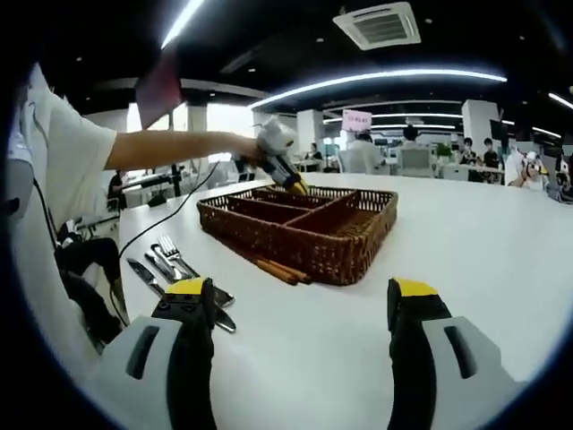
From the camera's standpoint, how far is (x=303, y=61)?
2.684 m

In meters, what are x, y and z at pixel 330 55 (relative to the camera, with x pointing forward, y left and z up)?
(2.431, -0.575, 2.370)

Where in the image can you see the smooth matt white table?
(466, 251)

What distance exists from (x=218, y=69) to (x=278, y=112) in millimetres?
2568

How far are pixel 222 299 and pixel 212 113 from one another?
15.379ft

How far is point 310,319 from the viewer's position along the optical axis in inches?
5.41

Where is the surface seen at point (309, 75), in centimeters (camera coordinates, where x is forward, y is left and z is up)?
(325.6, -27.3, 251.8)

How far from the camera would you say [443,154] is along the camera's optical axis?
2318 mm

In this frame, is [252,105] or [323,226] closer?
[323,226]

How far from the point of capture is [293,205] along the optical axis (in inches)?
16.69

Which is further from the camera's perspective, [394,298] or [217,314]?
[217,314]

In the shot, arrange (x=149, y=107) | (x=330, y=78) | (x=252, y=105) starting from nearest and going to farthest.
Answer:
1. (x=149, y=107)
2. (x=330, y=78)
3. (x=252, y=105)

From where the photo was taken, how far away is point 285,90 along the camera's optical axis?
403.9 cm

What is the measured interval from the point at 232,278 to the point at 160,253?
0.150 m

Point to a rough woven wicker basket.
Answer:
[358,235]

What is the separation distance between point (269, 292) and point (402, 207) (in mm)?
411

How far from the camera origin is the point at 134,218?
1.419 feet

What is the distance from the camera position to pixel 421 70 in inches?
80.78

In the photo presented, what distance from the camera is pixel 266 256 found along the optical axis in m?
0.240
